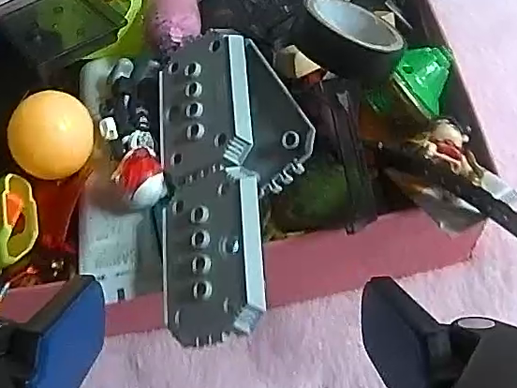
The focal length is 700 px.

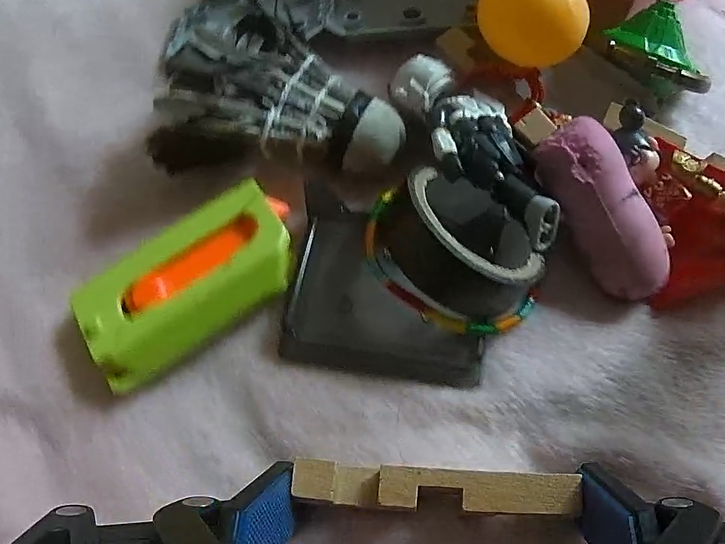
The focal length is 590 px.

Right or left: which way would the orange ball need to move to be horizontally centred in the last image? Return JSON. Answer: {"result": "left"}
